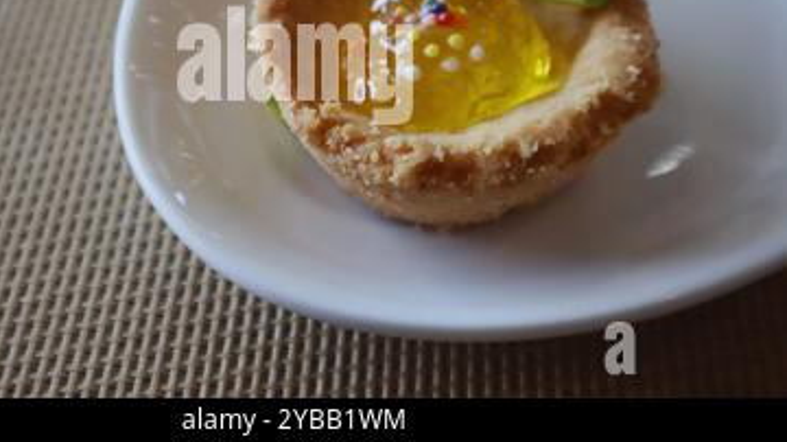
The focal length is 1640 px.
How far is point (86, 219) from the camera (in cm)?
29.4
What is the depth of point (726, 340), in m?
0.261
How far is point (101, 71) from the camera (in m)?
0.324
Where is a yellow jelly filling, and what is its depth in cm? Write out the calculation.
Position in the image: (464, 47)
Edges: (372, 5), (556, 88)
Size in pixels = √((556 − 372)² + (88 − 5)²) = 202 px
Physical size ≈ 3.5 cm
Distance = focal length × physical size ÷ size in pixels = 1640 × 3.5 ÷ 202 = 28.4 cm
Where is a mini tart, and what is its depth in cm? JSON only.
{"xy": [484, 145], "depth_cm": 26.7}
